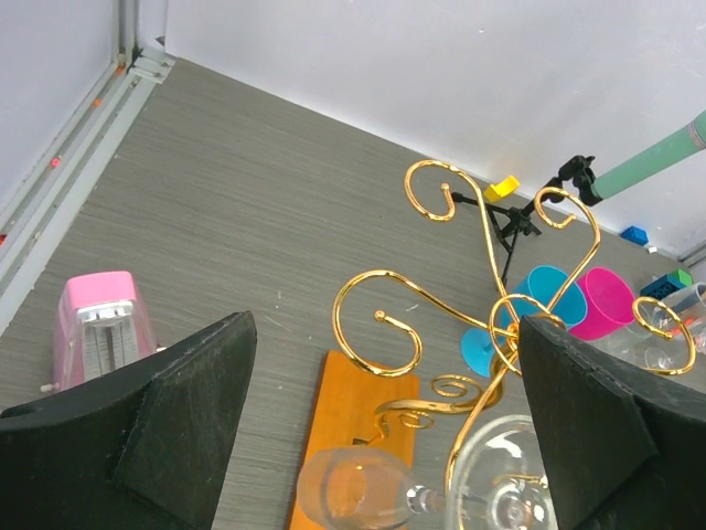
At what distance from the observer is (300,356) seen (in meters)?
0.571

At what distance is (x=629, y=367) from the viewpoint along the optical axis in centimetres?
9.4

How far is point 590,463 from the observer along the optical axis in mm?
92

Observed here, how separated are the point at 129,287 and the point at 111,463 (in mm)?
285

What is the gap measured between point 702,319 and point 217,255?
0.673m

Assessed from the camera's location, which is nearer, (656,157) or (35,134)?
(656,157)

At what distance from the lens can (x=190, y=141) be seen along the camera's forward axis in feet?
2.260

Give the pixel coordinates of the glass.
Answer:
(499, 469)

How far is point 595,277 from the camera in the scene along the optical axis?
1.968 feet

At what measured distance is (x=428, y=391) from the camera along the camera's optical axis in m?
0.604

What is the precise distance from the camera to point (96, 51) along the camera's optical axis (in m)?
0.705

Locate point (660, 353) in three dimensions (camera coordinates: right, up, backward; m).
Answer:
(0.544, -0.157, -0.794)

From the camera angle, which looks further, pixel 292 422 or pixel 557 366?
pixel 292 422

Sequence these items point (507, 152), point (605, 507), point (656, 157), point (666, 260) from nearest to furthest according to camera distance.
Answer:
point (605, 507), point (656, 157), point (507, 152), point (666, 260)

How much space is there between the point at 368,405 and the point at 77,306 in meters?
0.327

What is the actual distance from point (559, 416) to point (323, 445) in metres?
0.431

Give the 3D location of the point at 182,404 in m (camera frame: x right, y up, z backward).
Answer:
(-0.035, -0.029, -0.101)

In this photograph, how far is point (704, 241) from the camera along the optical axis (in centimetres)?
98.3
